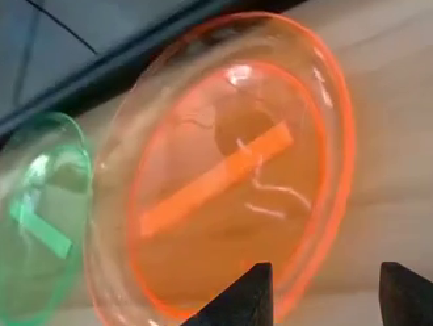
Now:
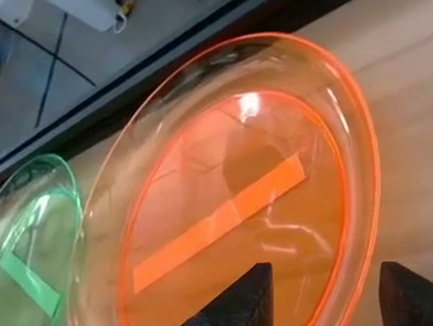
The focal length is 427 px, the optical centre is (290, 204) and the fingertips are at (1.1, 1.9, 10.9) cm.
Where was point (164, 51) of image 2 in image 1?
[169, 25]
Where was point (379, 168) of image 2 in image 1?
[354, 137]
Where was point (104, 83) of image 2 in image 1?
[107, 49]
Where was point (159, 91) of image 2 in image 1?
[164, 60]
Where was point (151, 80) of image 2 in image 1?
[155, 50]
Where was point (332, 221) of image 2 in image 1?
[313, 181]
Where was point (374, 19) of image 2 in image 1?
[352, 5]
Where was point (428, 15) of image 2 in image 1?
[397, 6]
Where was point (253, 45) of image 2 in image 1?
[249, 23]
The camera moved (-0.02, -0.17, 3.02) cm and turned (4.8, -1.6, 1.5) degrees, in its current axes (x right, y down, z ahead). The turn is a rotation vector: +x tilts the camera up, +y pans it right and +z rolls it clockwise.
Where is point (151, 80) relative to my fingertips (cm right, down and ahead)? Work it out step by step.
In image 1: (155, 50)
Lens distortion: small
Corrected for the turn = (155, 50) rotated by (-4.8, 1.6, -1.5) degrees = (168, 94)
Parallax in x = 168 - 151 = 17 px
Pixels from centre = 168 - 290 = -122 px
Depth = (focal length × move right - pixels from centre × move ahead) / parallax = (427 × (-0.02) - (-122) × 3.02) / 17 = (-8.54 - (-368.44)) / 17 = 359.9 / 17 = 21.2 cm
Right of the camera = (x - centre x) × depth / focal length = (151 - 290) × 21.2 / 427 = -6.9 cm
Down from the camera = (y - centre y) × depth / focal length = (80 - 204) × 21.2 / 427 = -6.2 cm
Offset = (right, down, depth) - fingertips = (-6.9, -6.2, 21.2) - (1.1, 1.9, 10.9) = (-8.0, -8.1, 10.3) cm
Is that point where the fingertips would close? no
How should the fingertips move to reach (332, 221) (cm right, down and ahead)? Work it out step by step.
In image 1: (313, 181)
Lens distortion: small
Corrected for the turn = (313, 181) rotated by (-4.8, 1.6, -1.5) degrees = (325, 216)
Parallax in x = 325 - 332 = -7 px, too small to triangulate
Depth by eye ≈ 13.8 cm
Right of the camera = (x - centre x) × depth / focal length = (332 - 290) × 13.8 / 427 = 1.4 cm
Down from the camera = (y - centre y) × depth / focal length = (221 - 204) × 13.8 / 427 = 0.5 cm
Offset = (right, down, depth) - fingertips = (1.4, 0.5, 13.8) - (1.1, 1.9, 10.9) = (0.3, -1.4, 2.9) cm
Is that point where the fingertips would close? no
